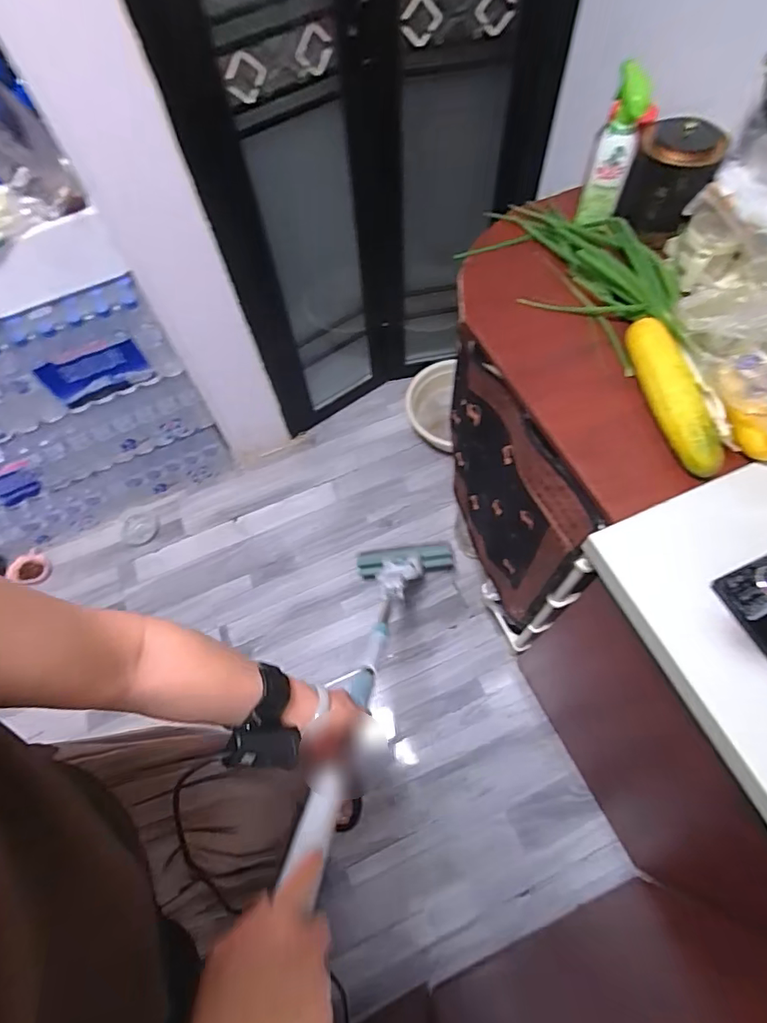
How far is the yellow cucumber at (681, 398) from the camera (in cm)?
70.8
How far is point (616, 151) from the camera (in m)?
0.794
